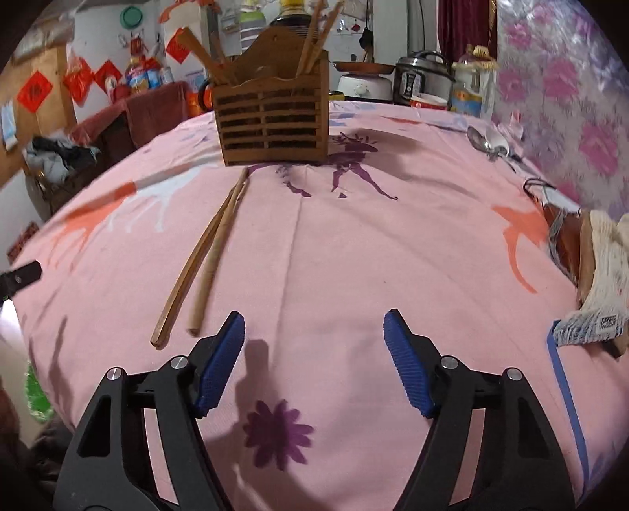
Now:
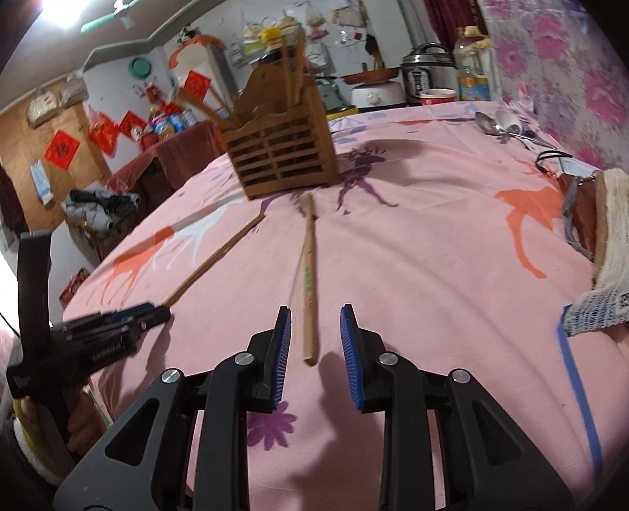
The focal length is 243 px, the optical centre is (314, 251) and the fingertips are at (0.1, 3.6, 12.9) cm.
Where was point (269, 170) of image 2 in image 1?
[257, 136]
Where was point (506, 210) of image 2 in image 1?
[504, 225]
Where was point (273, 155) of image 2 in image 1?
[266, 121]
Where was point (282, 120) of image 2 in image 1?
[286, 86]
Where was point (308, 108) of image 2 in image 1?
[318, 79]
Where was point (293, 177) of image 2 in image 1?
[282, 149]
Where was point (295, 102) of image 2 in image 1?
[307, 71]
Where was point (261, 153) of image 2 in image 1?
[253, 116]
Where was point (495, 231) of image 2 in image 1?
[494, 243]
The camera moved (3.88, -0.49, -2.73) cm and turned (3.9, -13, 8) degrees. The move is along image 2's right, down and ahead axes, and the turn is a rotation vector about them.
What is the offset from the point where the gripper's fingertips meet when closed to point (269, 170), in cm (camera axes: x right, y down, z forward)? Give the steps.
In image 1: (257, 136)
Lens distortion: too large to triangulate
Estimated depth ≈ 33.0 cm
Right of the camera ≈ -6.6 cm
Down from the camera ≈ -11.6 cm
From the fingertips = (right, down, depth) - fingertips = (-6.6, -11.6, 33.0) - (0.1, 3.6, 12.9) = (-6.7, -15.2, 20.1) cm
Would closing now pinch that exact spot? no
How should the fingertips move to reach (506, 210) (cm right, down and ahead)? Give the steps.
In image 1: (504, 225)
Lens distortion: too large to triangulate
Estimated depth ≈ 16.5 cm
Right of the camera ≈ 17.3 cm
Down from the camera ≈ -3.7 cm
From the fingertips = (right, down, depth) - fingertips = (17.3, -3.7, 16.5) - (0.1, 3.6, 12.9) = (17.2, -7.3, 3.6) cm
Would closing now pinch that exact spot? no
